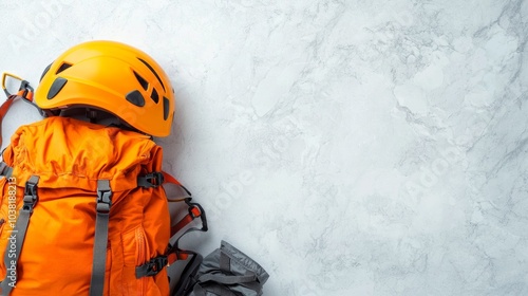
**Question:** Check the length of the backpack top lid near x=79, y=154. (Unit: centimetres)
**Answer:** 30.6 cm, roughly.

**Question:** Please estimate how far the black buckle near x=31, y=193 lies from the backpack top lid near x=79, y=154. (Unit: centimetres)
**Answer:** Around 11.5 cm, point to point.

